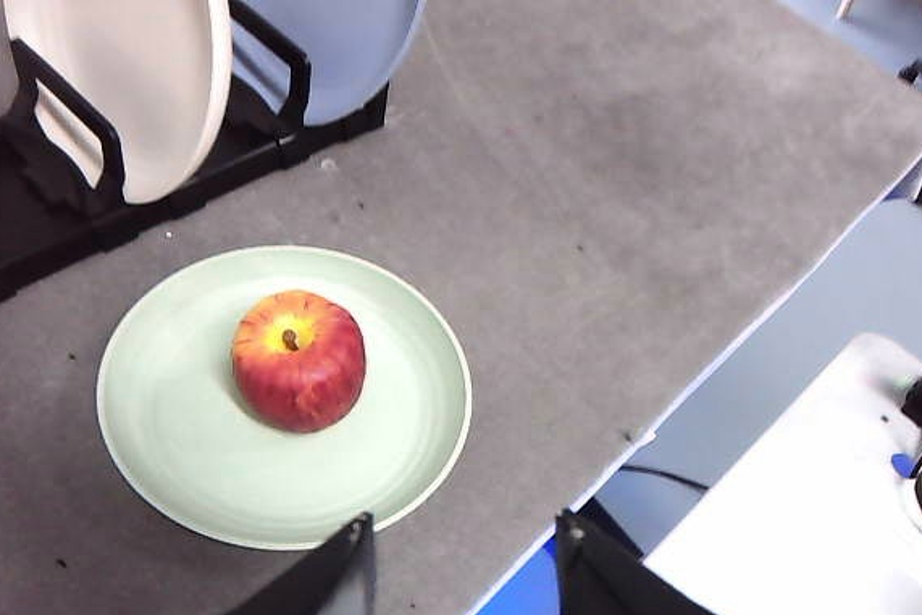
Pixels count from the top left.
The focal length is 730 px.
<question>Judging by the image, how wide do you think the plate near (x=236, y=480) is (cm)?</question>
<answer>Just about 19.5 cm.</answer>
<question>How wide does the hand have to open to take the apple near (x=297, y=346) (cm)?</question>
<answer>About 6.6 cm across.</answer>
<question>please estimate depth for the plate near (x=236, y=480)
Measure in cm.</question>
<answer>Roughly 38.6 cm.</answer>
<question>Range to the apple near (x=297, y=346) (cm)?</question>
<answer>Depth: 37.1 cm.</answer>
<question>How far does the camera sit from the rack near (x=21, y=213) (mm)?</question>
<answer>Roughly 447 mm.</answer>
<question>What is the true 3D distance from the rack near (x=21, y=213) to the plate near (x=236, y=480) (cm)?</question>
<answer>Around 22.3 cm.</answer>
